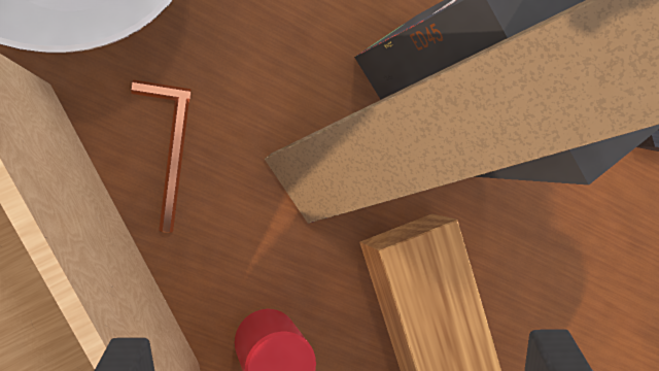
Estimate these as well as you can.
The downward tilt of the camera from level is 74 deg.
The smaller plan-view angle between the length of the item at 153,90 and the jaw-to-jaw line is 81 deg.
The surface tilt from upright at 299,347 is 89 deg.
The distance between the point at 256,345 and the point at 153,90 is 13.2 centimetres.
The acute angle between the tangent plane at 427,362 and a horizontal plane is 0 deg.
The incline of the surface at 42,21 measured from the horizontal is 50 deg.
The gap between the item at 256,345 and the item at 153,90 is 6.0 centimetres.
